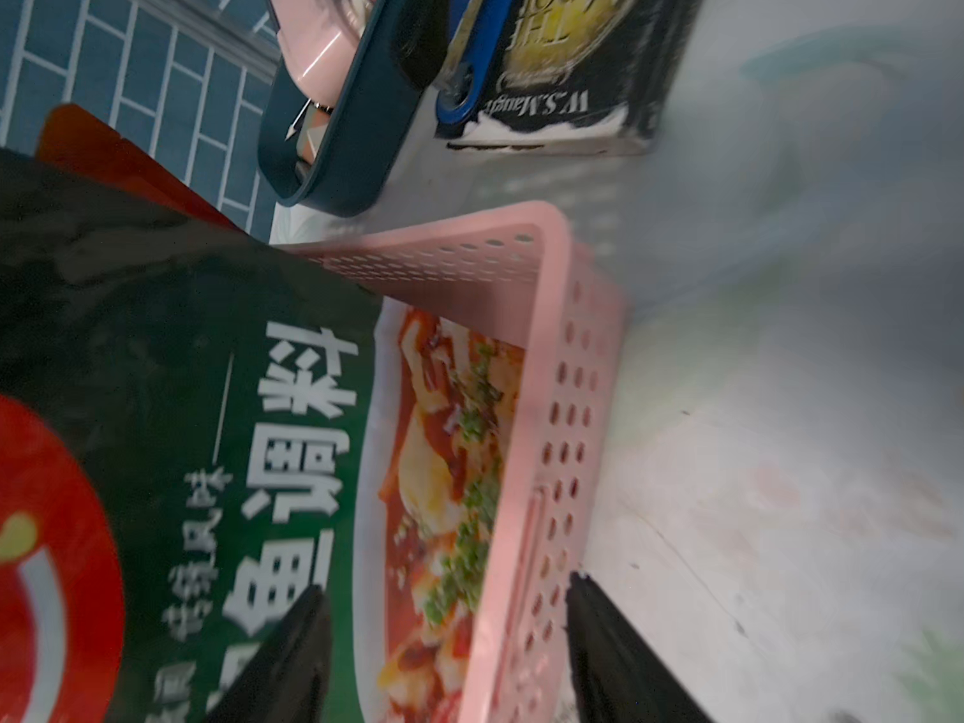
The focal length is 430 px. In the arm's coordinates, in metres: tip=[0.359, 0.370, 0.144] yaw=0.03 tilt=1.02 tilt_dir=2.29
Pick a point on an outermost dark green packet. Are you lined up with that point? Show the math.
Outermost dark green packet: at (216, 422)
Spot straight below the gripper: (659, 542)
Offset right in the picture ≈ -0.046 m
Offset up in the picture ≈ 0.037 m
Picture right, in the arm's axes = (cos(yaw), sin(yaw)) = (cos(0.03), sin(0.03)) = (1.000, 0.030)
Picture up, in the arm's axes = (-sin(yaw), cos(yaw)) = (-0.030, 1.000)
Move = offset right · picture right + offset up · picture up = -0.046 · (1.000, 0.030) + 0.037 · (-0.030, 1.000) = (-0.047, 0.036) m
Goal = tip + move = (0.359, 0.370) + (-0.047, 0.036) = (0.312, 0.406) m
Distance to move = √((-0.047)² + 0.036²) = 0.059 m
Lined up (within 0.02 m)? 0.059 ≥ 0.02, so no
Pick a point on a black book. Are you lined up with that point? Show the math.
Black book: at (582, 44)
Spot straight below the gripper: (659, 542)
Offset right in the picture ≈ -0.001 m
Offset up in the picture ≈ 0.223 m
Picture right, in the arm's axes = (cos(yaw), sin(yaw)) = (cos(0.03), sin(0.03)) = (1.000, 0.030)
Picture up, in the arm's axes = (-sin(yaw), cos(yaw)) = (-0.030, 1.000)
Move = offset right · picture right + offset up · picture up = -0.001 · (1.000, 0.030) + 0.223 · (-0.030, 1.000) = (-0.008, 0.223) m
Goal = tip + move = (0.359, 0.370) + (-0.008, 0.223) = (0.351, 0.593) m
Distance to move = √((-0.008)² + 0.223²) = 0.223 m
Lined up (within 0.02 m)? 0.223 ≥ 0.02, so no
